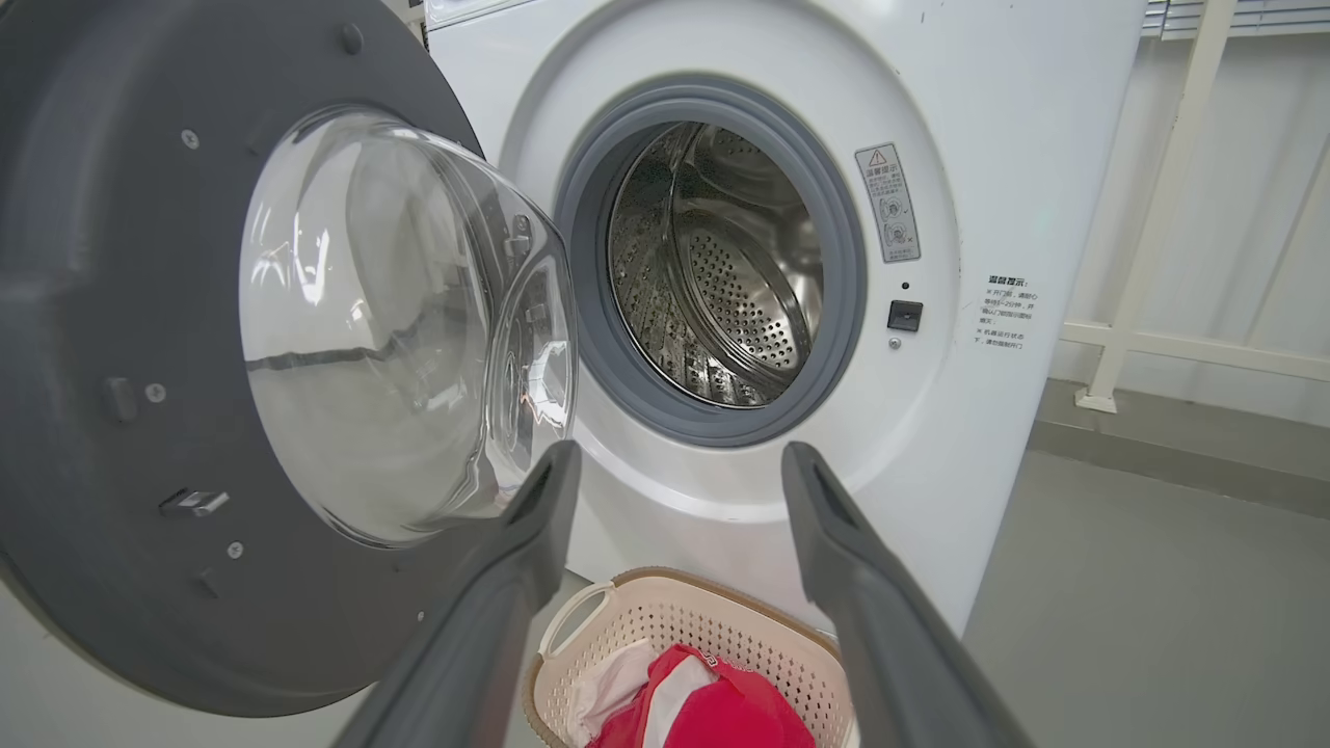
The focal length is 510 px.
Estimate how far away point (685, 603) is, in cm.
57.1
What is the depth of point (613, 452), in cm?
61.4
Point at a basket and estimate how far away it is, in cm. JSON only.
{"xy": [662, 606], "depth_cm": 58.1}
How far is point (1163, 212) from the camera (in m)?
0.817
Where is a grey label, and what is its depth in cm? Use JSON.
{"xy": [879, 164], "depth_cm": 35.1}
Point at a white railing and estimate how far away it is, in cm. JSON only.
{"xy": [1115, 336], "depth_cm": 91.8}
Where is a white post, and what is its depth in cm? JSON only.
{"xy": [1170, 193], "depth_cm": 80.2}
